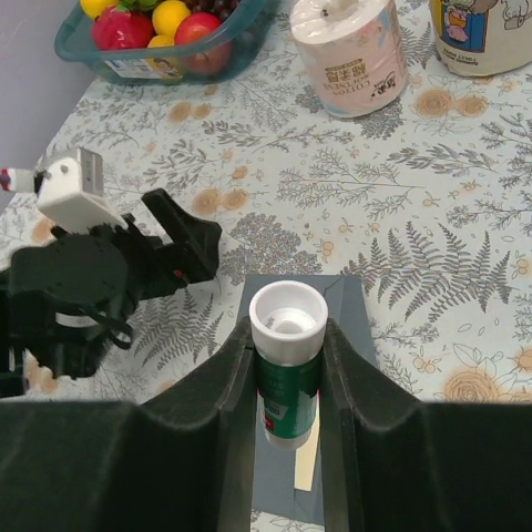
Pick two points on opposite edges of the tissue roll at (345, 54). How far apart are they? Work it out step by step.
True size ≈ 10.2 cm
Opposite edges: (303, 62), (401, 45)
Size in pixels = √((401 - 303)² + (62 - 45)²) = 99 px
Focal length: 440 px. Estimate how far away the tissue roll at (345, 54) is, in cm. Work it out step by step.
Distance from the camera = focal length × true size / size in pixels = 440 × 10.2 / 99 = 45.3 cm
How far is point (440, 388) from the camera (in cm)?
36.1
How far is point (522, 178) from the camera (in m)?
0.408
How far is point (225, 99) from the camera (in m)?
0.607
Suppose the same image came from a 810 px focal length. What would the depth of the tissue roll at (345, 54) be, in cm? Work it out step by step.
Distance from the camera = focal length × true size / size in pixels = 810 × 10.2 / 99 = 83.5 cm
